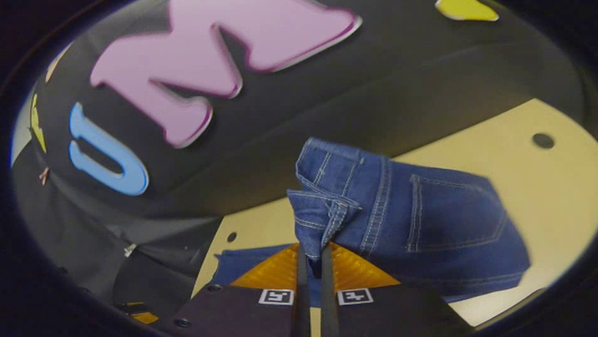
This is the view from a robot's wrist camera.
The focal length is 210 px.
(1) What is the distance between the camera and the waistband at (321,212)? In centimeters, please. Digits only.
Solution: 15.1
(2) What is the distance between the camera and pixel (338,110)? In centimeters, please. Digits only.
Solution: 32.3
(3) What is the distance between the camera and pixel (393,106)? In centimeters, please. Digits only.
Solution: 30.5
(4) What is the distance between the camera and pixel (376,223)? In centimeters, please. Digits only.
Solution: 14.6
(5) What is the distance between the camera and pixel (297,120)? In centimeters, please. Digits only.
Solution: 34.6
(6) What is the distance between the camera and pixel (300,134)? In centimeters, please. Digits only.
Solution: 36.7
